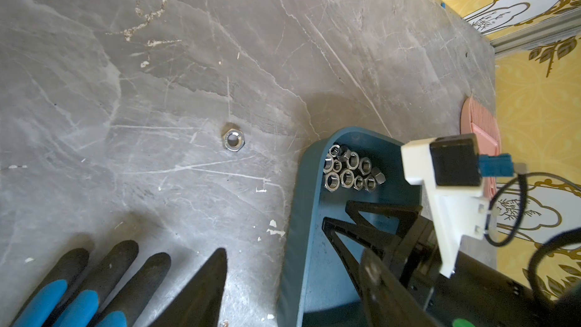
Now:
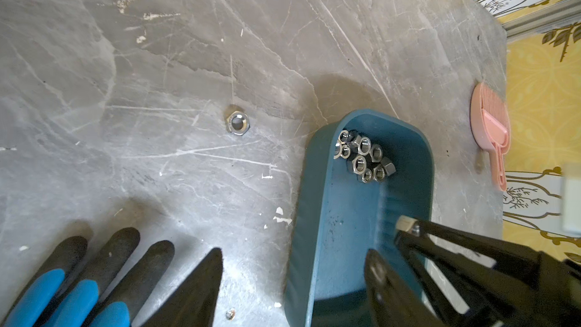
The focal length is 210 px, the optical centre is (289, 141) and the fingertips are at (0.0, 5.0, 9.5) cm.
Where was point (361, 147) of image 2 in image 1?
[349, 161]
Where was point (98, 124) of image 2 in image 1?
[102, 143]
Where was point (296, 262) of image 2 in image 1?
[288, 274]
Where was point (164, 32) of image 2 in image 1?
[165, 57]
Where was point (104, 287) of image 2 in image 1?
[103, 297]
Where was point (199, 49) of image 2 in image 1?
[198, 72]
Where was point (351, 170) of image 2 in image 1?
[340, 184]
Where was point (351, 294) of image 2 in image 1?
[342, 307]
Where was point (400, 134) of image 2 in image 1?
[389, 149]
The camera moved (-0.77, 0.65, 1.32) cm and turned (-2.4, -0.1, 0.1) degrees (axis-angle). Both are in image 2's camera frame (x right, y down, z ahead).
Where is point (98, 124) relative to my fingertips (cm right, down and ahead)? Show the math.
Match in image 1: (102, 143)
Lens distortion: small, but non-square pixels can throw off triangulation
Estimated depth ~ 16.5 cm
Right of the camera ~ -15.1 cm
Down from the camera ~ -1.2 cm
From the fingertips = (right, down, depth) - fingertips = (-15.1, -1.2, 16.5) - (0.0, 5.0, 9.5) = (-15.1, -6.2, 7.0) cm
Between the fingers? no
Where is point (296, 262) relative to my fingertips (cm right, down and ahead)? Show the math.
Match in image 1: (288, 274)
Lens distortion: small
Without the rotation = (288, 274) rotated by (2.4, 0.1, -0.1) degrees = (289, 262)
Disparity in x = 289 - 296 = -7 px, too small to triangulate
Estimated depth ~ 21.6 cm
Right of the camera ~ 0.7 cm
Down from the camera ~ 11.6 cm
From the fingertips = (right, down, depth) - fingertips = (0.7, 11.6, 21.6) - (0.0, 5.0, 9.5) = (0.7, 6.6, 12.1) cm
Between the fingers? no
